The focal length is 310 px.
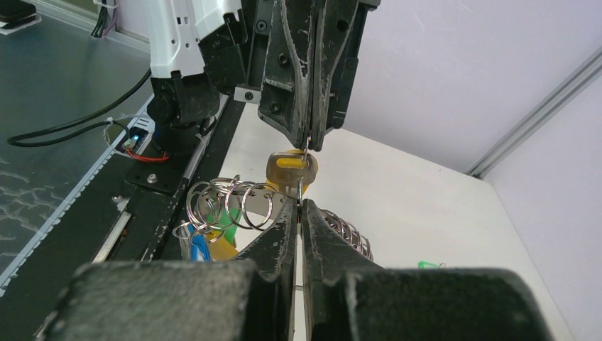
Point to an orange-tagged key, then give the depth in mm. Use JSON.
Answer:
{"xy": [291, 167], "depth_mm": 141}

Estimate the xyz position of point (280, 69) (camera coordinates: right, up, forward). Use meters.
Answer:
(-0.015, 0.062, 0.187)

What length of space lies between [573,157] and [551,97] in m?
0.160

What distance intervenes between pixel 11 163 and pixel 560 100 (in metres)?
1.041

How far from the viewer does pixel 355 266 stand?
0.073 meters

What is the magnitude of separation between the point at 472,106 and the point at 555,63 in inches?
7.19

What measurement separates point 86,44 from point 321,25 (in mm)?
660

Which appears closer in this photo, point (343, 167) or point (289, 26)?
point (289, 26)

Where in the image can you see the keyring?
[228,206]

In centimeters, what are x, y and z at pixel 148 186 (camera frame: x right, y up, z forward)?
(-22.4, -2.3, 43.9)

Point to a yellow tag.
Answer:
(223, 250)

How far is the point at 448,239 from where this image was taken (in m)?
0.620

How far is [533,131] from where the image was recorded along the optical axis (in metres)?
0.761

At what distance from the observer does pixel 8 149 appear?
1.326 ft

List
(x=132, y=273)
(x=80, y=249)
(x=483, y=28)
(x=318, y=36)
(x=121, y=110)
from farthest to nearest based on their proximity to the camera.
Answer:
1. (x=483, y=28)
2. (x=121, y=110)
3. (x=80, y=249)
4. (x=318, y=36)
5. (x=132, y=273)

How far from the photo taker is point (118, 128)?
19.52 inches

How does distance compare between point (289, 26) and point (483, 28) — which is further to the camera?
point (483, 28)

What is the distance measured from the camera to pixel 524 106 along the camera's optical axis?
75.6 centimetres

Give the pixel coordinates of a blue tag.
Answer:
(199, 245)

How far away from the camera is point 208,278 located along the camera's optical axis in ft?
0.108

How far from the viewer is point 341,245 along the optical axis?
8.9 cm
